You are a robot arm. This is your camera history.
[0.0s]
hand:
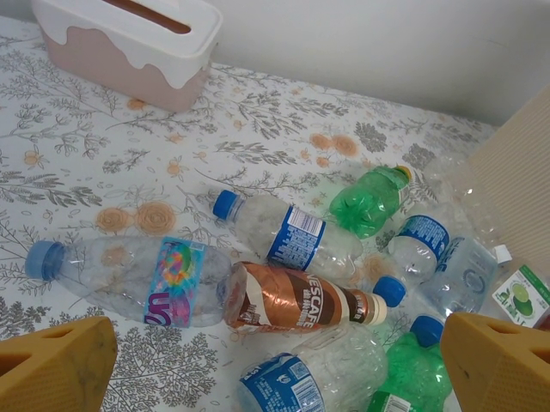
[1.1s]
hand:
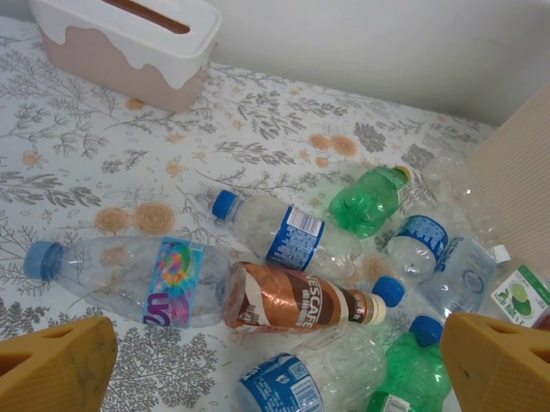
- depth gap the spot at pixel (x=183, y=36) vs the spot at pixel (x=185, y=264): 10.2 cm
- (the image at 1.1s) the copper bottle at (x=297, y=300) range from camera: 28.9 cm
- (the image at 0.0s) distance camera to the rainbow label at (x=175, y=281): 27.3 cm
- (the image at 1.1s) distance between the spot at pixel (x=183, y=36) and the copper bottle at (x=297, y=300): 31.5 cm
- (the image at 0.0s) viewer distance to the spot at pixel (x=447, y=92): 66.2 cm
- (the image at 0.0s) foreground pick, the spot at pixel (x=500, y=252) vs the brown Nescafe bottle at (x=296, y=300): The brown Nescafe bottle at (x=296, y=300)
